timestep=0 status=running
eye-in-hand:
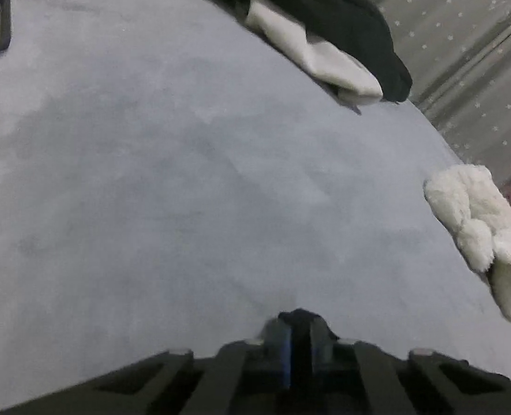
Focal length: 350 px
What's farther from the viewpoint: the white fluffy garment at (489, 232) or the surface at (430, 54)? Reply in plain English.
Probably the surface at (430, 54).
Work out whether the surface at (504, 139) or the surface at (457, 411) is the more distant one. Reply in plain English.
That's the surface at (504, 139).
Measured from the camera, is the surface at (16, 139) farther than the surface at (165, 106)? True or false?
false
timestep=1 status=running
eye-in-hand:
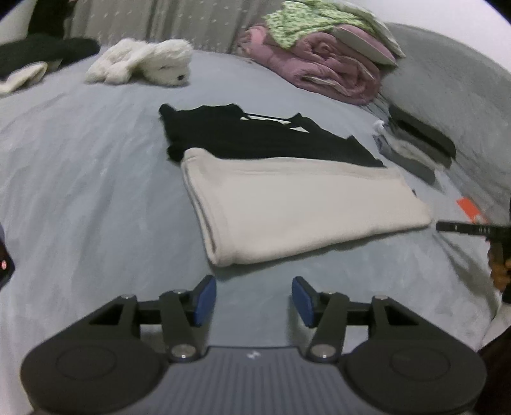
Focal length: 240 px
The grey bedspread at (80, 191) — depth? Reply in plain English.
I'd estimate 17.4 cm.
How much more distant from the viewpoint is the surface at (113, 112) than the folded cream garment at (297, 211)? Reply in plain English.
5.3 cm farther.
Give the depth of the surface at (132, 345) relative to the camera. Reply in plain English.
The camera is 5.6 cm from the surface at (132, 345).
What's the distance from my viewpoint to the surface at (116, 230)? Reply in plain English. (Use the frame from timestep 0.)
It's about 13.9 cm away.
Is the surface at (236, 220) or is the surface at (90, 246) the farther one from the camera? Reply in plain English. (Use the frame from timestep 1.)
It's the surface at (236, 220).
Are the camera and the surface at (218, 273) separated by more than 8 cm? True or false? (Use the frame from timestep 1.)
true
